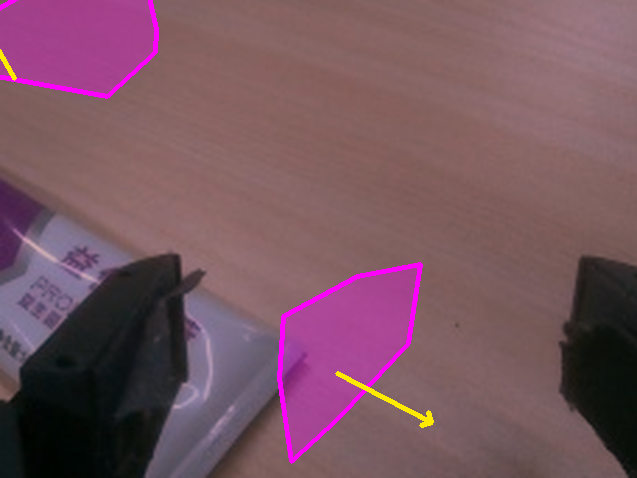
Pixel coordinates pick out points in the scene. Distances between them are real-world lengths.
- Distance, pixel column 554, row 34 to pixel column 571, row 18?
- Roughly 1.1 cm.
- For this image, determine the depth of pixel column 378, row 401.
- Depth: 13.7 cm.
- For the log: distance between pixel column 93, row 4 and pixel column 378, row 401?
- My estimate is 19.3 cm.
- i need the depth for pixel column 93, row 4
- Somewhere near 23.9 cm.
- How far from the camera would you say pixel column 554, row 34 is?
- Maybe 20.0 cm.
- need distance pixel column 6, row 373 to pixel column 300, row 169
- I get 9.3 cm.
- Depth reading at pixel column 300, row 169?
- 17.9 cm from the camera.
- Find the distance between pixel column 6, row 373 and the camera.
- 13.5 cm, roughly.
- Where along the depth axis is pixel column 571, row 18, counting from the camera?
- It's roughly 20.4 cm from the lens.
